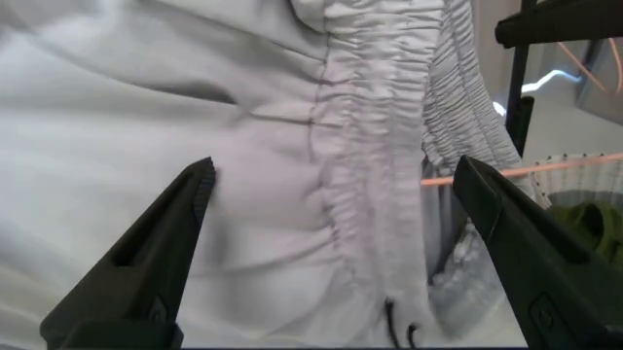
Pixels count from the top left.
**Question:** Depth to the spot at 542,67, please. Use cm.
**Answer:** 157.3 cm

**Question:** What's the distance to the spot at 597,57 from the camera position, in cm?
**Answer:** 132.7 cm

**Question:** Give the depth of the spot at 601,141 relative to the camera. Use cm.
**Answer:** 132.3 cm

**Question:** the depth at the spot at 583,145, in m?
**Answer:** 1.336 m

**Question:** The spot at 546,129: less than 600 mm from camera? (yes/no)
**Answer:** no

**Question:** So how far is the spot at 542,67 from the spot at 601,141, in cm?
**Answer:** 48.1 cm

